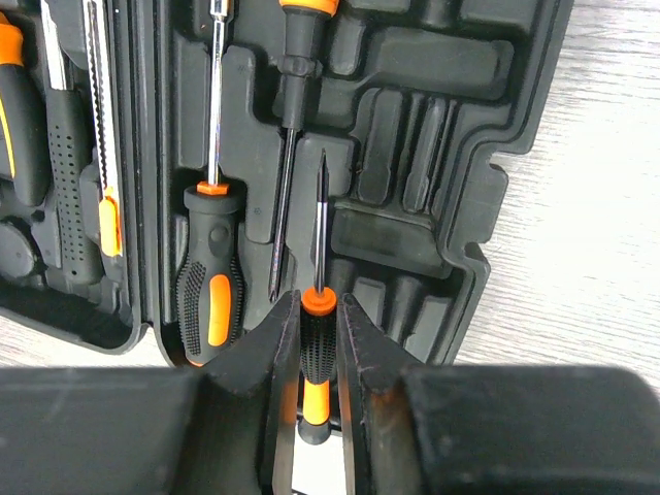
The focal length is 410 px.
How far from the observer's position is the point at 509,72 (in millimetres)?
146

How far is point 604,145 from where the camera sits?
0.15 meters

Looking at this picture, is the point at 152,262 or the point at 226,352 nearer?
the point at 226,352

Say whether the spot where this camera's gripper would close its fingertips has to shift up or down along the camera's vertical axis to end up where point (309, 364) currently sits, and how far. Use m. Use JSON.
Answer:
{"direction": "down", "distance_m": 0.023}

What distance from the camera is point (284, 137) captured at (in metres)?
0.16

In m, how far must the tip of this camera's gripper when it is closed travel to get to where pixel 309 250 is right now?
0.03

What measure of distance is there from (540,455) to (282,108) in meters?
0.16

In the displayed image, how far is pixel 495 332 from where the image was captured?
0.628ft

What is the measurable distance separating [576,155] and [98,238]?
22.4 centimetres

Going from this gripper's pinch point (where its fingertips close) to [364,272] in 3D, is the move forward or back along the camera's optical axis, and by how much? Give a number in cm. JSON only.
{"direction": "forward", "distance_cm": 2.8}

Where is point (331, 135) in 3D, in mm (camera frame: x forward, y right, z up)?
(158, 3, 46)

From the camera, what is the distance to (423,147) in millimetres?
148

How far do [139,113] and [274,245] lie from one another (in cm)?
8.0

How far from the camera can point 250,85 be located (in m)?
0.16

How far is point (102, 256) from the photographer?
0.726ft

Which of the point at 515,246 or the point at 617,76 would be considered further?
the point at 515,246

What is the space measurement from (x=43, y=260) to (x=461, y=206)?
232 mm

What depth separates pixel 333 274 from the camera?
18.0 centimetres

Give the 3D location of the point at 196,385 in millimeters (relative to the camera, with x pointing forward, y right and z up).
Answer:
(37, -12, -12)

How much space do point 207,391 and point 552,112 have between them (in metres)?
0.17

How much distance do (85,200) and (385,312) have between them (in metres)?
0.16

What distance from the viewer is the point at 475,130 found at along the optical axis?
0.458ft

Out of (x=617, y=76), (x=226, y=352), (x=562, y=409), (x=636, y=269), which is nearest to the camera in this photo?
(x=562, y=409)

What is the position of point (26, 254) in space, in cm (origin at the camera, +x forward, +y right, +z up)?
(24.0, -17.9, -0.1)

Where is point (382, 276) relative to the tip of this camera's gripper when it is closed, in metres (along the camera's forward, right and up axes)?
(0.028, 0.027, 0.007)

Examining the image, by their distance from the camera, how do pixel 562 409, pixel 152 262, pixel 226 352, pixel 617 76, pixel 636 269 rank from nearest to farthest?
pixel 562 409
pixel 226 352
pixel 617 76
pixel 636 269
pixel 152 262

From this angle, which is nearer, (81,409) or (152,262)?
(81,409)
